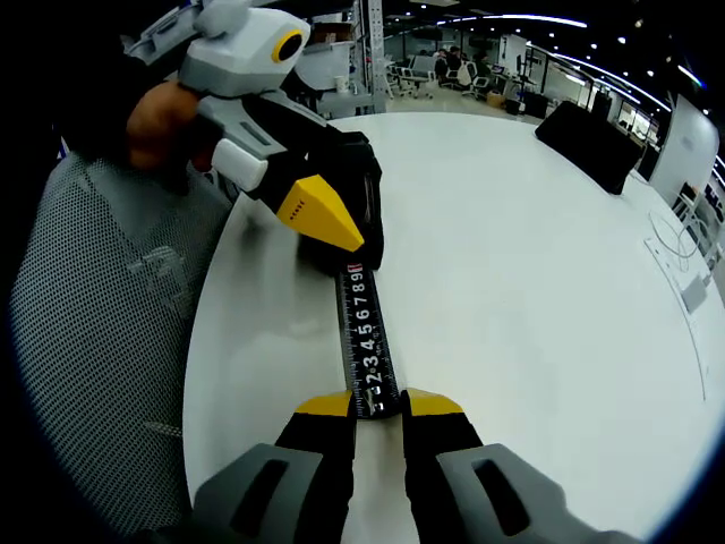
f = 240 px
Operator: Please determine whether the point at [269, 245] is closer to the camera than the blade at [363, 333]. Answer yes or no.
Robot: no
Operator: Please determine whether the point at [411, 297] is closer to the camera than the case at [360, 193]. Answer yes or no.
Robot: no
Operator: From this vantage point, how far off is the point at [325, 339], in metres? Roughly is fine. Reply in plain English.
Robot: The camera sees the point at [325, 339] at a depth of 0.15 m.
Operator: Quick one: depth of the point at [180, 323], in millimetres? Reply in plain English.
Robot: Seen from the camera, the point at [180, 323] lies at a depth of 165 mm.
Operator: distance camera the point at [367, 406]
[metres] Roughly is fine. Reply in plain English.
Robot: The point at [367, 406] is at a depth of 0.11 m.
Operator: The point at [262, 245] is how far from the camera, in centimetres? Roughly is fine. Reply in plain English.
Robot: The camera sees the point at [262, 245] at a depth of 20 cm.
